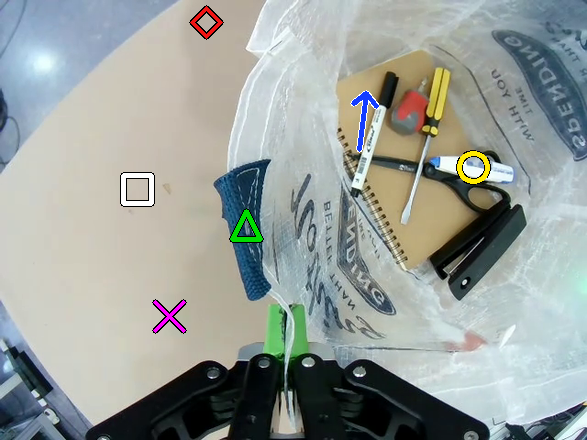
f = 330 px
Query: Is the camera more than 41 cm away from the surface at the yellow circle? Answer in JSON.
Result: {"result": false}
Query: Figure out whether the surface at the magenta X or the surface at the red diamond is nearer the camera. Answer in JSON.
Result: {"result": "surface at the red diamond"}
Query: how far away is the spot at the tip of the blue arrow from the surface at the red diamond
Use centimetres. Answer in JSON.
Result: {"result_cm": 27.1}
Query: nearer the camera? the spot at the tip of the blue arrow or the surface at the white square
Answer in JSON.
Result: {"result": "spot at the tip of the blue arrow"}
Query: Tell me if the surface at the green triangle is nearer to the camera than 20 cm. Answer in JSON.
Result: {"result": true}
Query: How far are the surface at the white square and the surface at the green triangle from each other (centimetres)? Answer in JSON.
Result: {"result_cm": 29.1}
